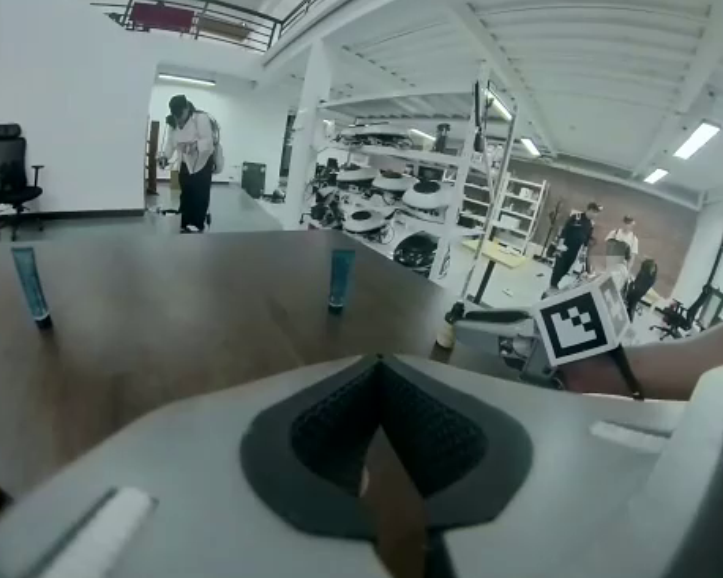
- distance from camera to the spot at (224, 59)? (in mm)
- Roughly 2696 millimetres from the viewpoint.
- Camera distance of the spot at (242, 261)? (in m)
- About 0.496 metres.
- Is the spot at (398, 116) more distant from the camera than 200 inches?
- nope
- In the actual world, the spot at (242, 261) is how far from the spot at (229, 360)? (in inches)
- 11.3 inches
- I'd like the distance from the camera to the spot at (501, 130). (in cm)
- Approximately 378.3 centimetres.
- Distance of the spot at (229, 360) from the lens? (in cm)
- Roughly 27.1 centimetres.
